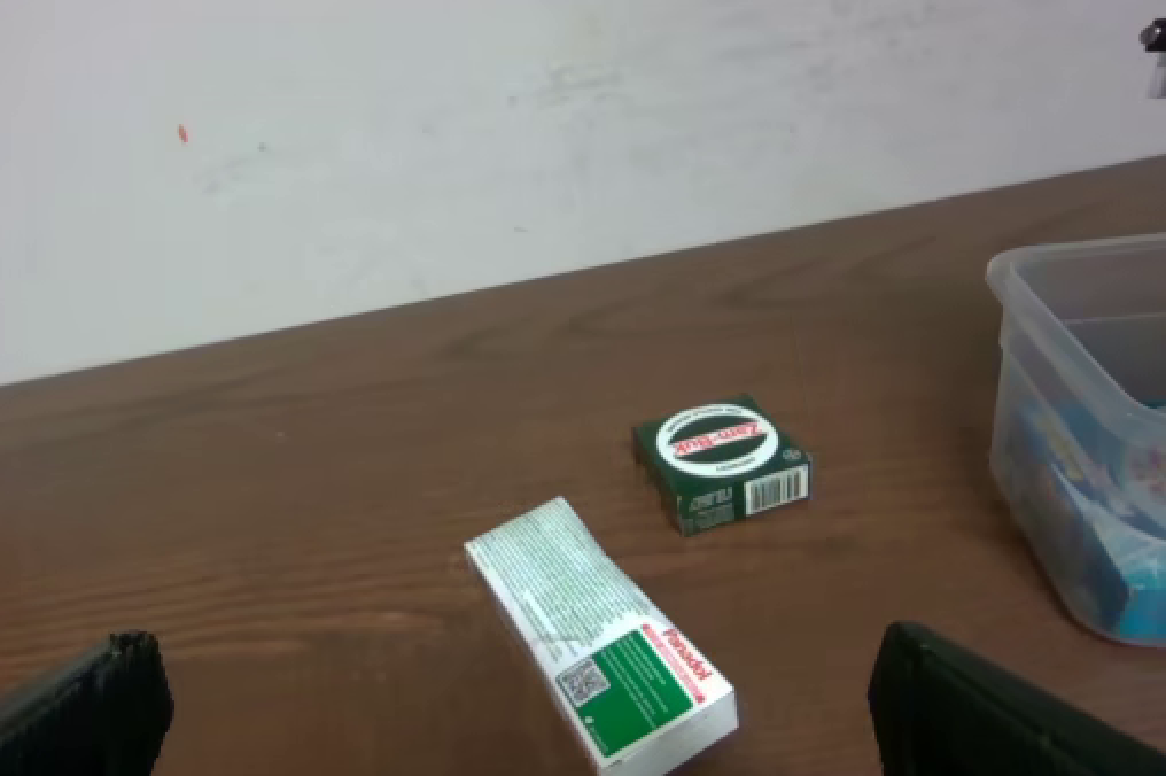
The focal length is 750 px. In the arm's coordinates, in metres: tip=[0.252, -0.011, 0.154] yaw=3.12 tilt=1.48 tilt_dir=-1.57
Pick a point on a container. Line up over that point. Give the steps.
Container: at (1109, 444)
Spot straight below the gripper: below the picture
Offset right in the picture ≈ 0.183 m
Offset up in the picture ≈ 0.132 m
Picture right, in the arm's axes = (cos(yaw), sin(yaw)) = (cos(3.12), sin(3.12)) = (-1.000, 0.022)
Picture up, in the arm's axes = (-sin(yaw), cos(yaw)) = (-0.022, -1.000)
Move = offset right × picture right + offset up × picture up = 0.183 × (-1.000, 0.022) + 0.132 × (-0.022, -1.000) = (-0.186, -0.128) m
Target = tip + move = (0.252, -0.011) + (-0.186, -0.128) = (0.066, -0.139) m
Distance to move = √((-0.186)² + (-0.128)²) = 0.226 m
Lined up to begin with (within 0.02 m)? 0.226 ≥ 0.02, so no
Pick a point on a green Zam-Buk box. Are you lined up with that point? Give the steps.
Green Zam-Buk box: at (728, 467)
Spot straight below the gripper: below the picture
Offset right in the picture ≈ 0.081 m
Offset up in the picture ≈ 0.207 m
Picture right, in the arm's axes = (cos(yaw), sin(yaw)) = (cos(3.12), sin(3.12)) = (-1.000, 0.022)
Picture up, in the arm's axes = (-sin(yaw), cos(yaw)) = (-0.022, -1.000)
Move = offset right × picture right + offset up × picture up = 0.081 × (-1.000, 0.022) + 0.207 × (-0.022, -1.000) = (-0.086, -0.205) m
Target = tip + move = (0.252, -0.011) + (-0.086, -0.205) = (0.166, -0.216) m
Distance to move = √((-0.086)² + (-0.205)²) = 0.222 m
Lined up (within 0.02 m)? 0.222 ≥ 0.02, so no
